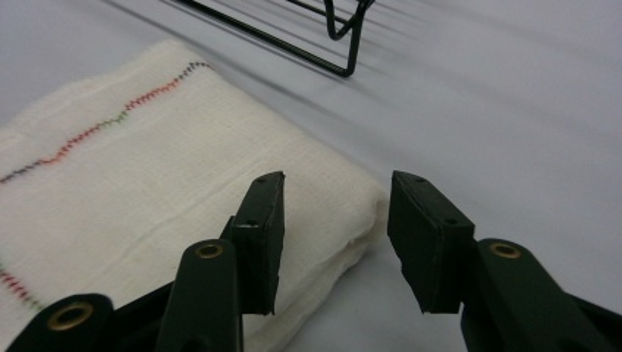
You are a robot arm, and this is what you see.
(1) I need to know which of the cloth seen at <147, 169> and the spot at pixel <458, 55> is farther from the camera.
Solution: The spot at pixel <458, 55>
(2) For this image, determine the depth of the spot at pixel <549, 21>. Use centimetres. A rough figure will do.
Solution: 20 cm
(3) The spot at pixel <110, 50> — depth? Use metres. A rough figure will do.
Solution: 0.18 m
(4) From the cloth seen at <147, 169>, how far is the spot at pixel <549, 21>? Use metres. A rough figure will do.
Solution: 0.25 m
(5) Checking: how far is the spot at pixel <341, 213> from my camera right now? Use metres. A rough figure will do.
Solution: 0.11 m
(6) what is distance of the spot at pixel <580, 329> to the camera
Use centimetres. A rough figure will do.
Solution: 5 cm
